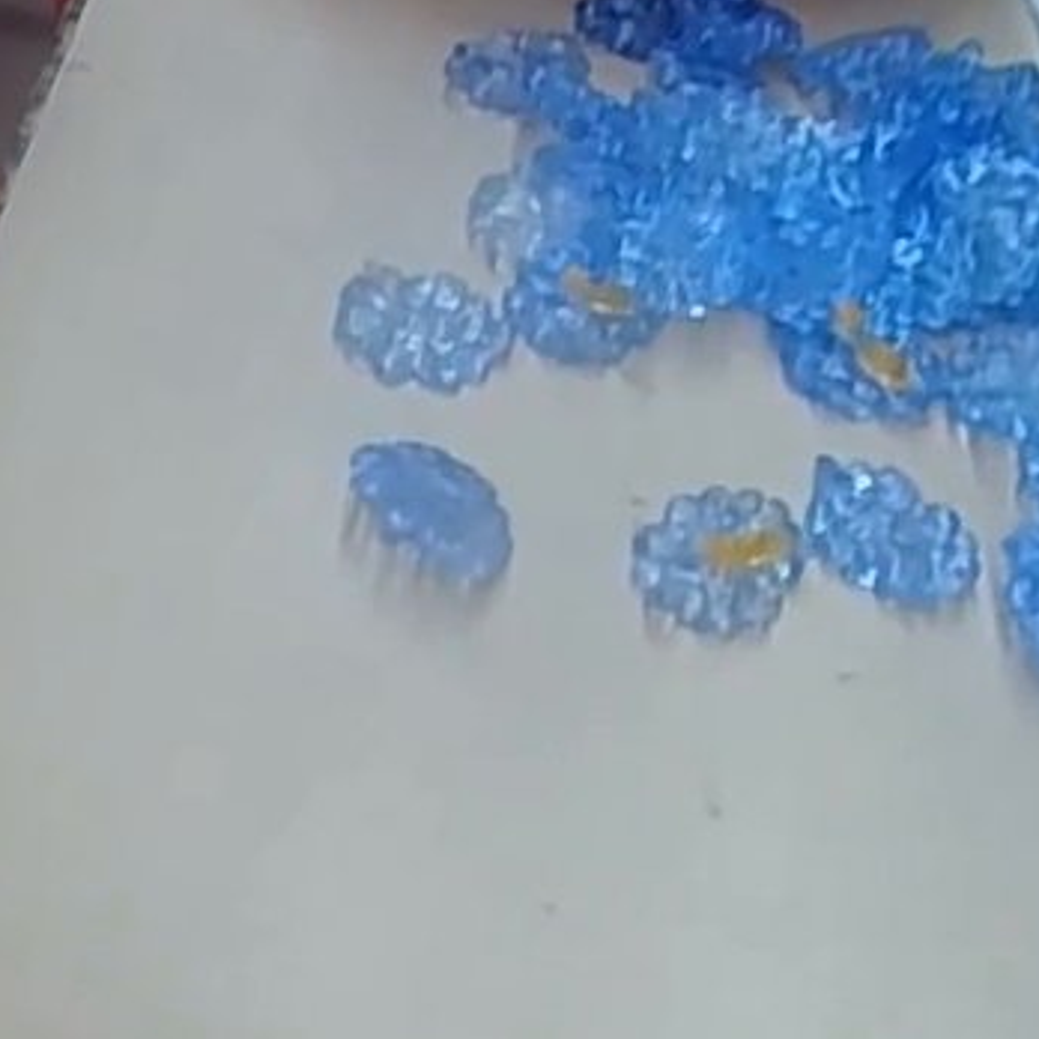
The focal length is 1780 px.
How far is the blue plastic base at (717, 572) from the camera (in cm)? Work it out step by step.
Opposite edges: (630, 564), (804, 563)
Physical span ≈ 3.5 cm
Apparent span = √((804 − 630)² + (564 − 563)²) = 174 px
Depth = focal length × physical span ÷ apparent span = 1780 × 3.5 ÷ 174 = 35.8 cm
